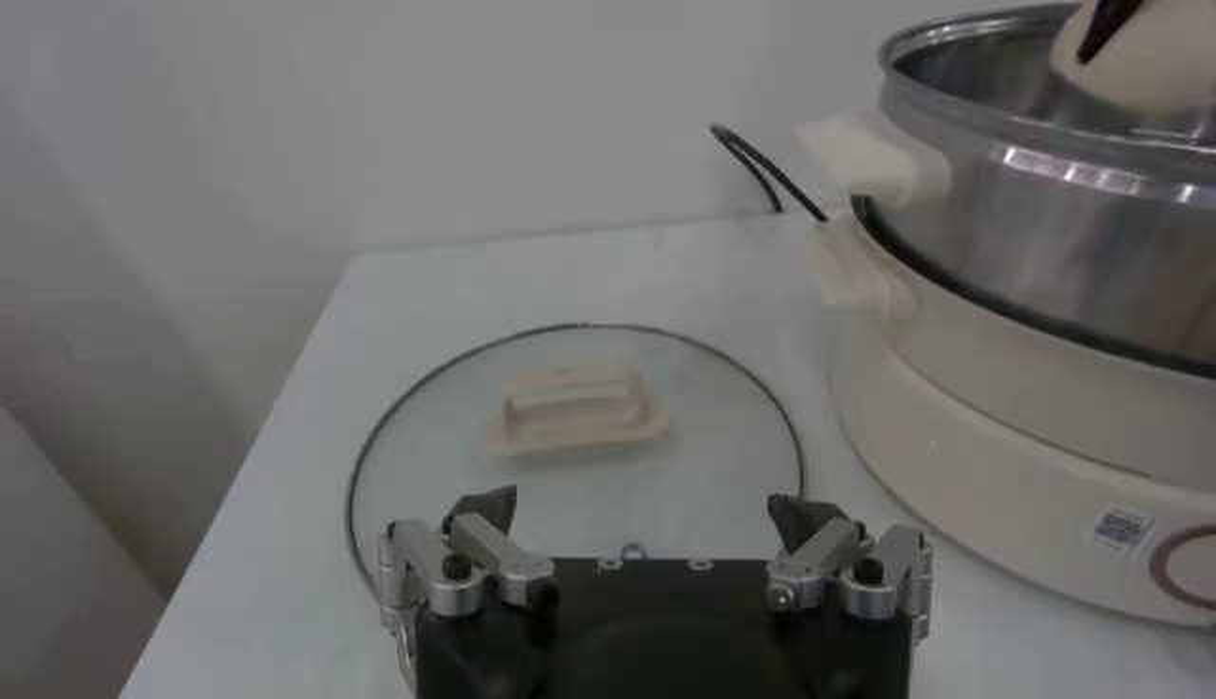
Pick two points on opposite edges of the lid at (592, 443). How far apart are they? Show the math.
Actual size ≈ 27.7 cm
Opposite edges: (363, 451), (795, 437)
Apparent size = √((795 - 363)² + (451 - 437)²) = 432 px
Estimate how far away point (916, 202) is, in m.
0.26
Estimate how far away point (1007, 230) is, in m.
0.24
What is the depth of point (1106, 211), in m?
0.21
